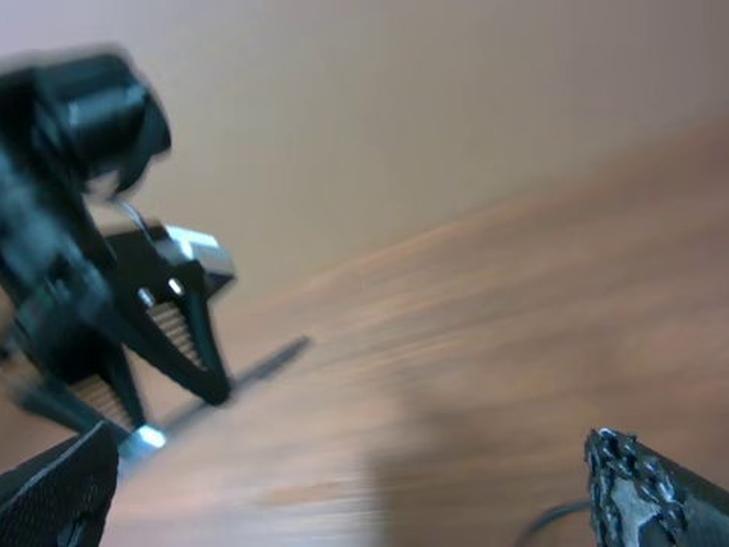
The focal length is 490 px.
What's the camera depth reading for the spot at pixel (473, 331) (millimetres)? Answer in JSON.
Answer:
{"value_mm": 421}
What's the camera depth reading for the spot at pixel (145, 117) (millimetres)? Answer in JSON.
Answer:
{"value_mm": 296}
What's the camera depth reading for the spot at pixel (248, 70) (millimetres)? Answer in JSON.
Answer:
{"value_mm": 588}
